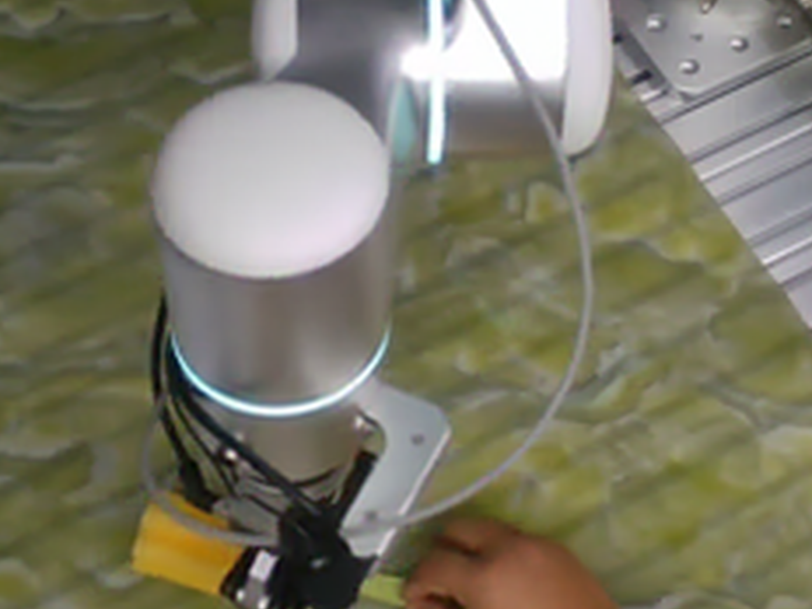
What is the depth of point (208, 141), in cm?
60.0
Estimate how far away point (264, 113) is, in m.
0.605
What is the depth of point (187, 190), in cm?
59.5
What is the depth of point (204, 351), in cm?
67.9
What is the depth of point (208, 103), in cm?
61.0
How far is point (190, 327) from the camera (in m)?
0.671
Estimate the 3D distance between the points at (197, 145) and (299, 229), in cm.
4.9
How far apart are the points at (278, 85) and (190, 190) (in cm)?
5.4
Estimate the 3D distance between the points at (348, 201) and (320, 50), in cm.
6.6
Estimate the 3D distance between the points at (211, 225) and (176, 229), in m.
0.022
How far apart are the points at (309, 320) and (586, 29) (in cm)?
18.4
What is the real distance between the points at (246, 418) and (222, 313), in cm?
9.8
